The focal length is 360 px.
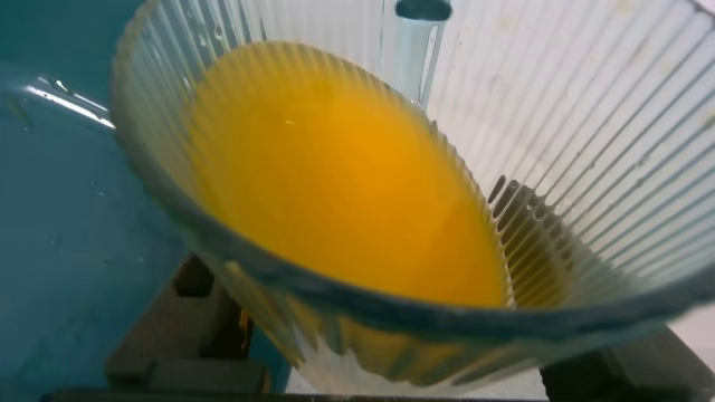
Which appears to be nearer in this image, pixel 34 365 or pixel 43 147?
pixel 34 365

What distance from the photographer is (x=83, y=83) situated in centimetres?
20.0

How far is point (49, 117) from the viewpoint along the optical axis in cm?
19.3

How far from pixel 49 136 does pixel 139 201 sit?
54mm

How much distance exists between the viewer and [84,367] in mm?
170

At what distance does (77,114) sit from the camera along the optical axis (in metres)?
0.20

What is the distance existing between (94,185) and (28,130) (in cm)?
4.0

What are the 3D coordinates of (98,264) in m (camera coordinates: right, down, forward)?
(-0.134, 0.031, 0.188)

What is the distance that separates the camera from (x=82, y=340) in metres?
0.17

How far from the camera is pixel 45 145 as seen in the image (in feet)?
0.62

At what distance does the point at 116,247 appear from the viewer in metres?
0.20

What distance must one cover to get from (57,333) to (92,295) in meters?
0.02

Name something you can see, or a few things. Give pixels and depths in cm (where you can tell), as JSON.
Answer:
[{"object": "cup", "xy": [581, 178]}, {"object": "liquid", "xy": [348, 168]}, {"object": "teal tray", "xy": [67, 257], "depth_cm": 18.0}]

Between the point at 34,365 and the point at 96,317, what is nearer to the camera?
the point at 34,365

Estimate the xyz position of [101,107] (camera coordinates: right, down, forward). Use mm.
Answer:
(-146, -56, 207)

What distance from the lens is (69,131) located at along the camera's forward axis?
0.20 metres

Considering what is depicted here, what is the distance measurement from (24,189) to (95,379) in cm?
10.0
